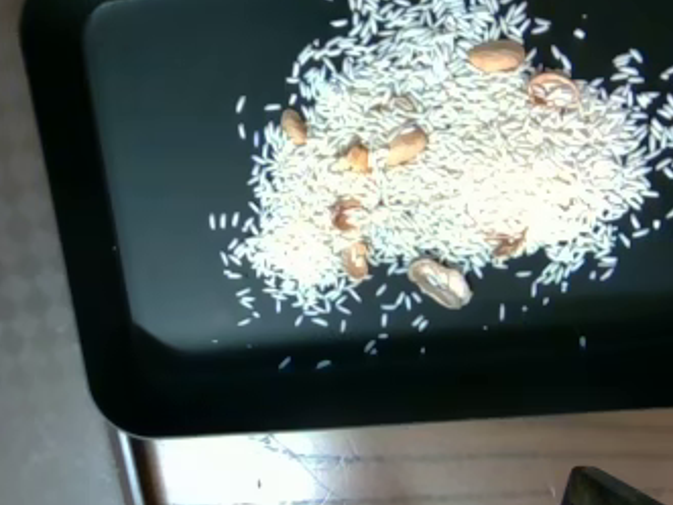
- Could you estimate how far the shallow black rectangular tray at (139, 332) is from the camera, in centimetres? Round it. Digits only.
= 29
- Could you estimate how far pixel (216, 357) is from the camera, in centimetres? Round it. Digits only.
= 30
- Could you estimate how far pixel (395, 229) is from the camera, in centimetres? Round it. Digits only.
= 28
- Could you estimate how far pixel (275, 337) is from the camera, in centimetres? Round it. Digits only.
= 29
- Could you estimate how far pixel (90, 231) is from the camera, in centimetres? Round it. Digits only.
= 27
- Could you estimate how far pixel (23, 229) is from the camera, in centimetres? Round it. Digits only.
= 28
